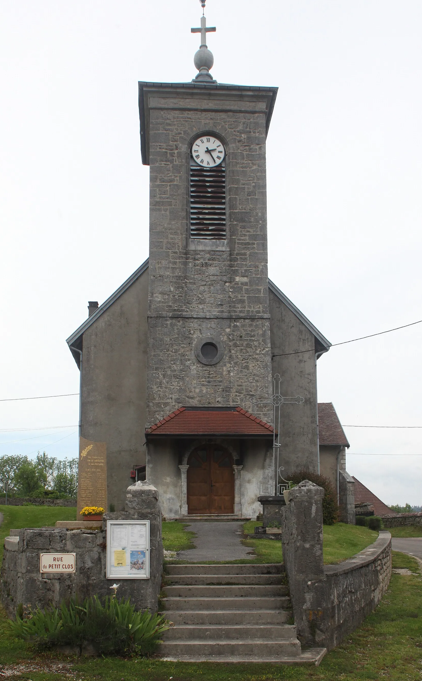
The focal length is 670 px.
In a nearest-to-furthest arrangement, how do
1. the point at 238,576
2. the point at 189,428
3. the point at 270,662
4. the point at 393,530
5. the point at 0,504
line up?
the point at 270,662 → the point at 238,576 → the point at 189,428 → the point at 0,504 → the point at 393,530

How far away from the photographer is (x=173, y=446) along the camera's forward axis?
18.9 metres

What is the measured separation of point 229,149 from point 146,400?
8512 millimetres

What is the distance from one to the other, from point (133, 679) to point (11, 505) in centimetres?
2441

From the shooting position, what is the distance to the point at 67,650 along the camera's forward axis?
25.9 feet

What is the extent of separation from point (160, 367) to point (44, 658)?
12574 mm

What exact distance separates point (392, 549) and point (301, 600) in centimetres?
1542

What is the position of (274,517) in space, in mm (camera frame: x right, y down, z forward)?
(1361, 3816, 14518)

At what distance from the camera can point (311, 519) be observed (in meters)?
8.76

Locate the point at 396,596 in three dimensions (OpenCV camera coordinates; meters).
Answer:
(3.47, 4.79, 12.57)

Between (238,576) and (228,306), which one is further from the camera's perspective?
(228,306)

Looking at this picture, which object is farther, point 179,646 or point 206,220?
point 206,220

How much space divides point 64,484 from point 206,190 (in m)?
40.5

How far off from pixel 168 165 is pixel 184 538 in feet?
40.8

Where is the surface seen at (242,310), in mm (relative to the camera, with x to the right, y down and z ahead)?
(962, -904, 20613)

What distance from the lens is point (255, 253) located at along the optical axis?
830 inches

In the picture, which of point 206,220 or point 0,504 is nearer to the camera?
point 206,220

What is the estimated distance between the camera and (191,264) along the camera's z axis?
2077 centimetres

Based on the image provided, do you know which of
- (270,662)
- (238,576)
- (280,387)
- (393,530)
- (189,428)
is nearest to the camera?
(270,662)

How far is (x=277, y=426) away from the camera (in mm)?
21303

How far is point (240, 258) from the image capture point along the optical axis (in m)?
21.0

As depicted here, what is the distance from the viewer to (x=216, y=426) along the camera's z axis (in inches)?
723

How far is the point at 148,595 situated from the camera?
839cm
